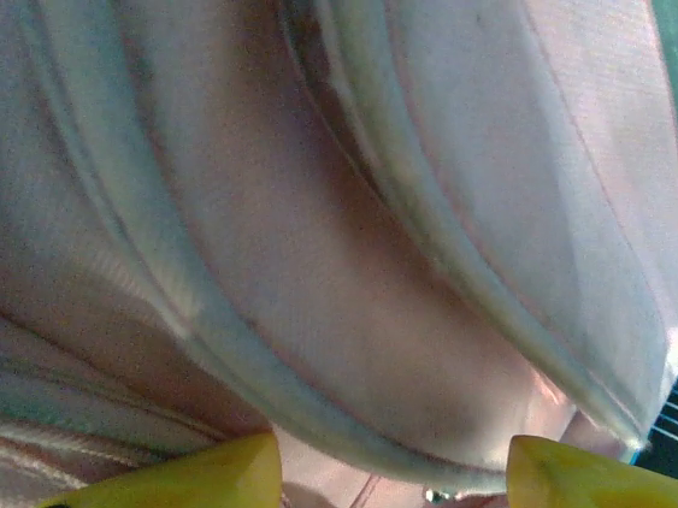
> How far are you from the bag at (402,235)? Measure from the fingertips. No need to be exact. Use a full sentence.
From the fingertips, the distance to the bag at (402,235) comes to 4 centimeters.
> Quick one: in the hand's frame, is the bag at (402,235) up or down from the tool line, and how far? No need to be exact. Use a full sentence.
The gripper's vertical error to the bag at (402,235), expressed in its own frame, is 4 centimeters up.
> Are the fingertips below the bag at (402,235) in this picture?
Yes.
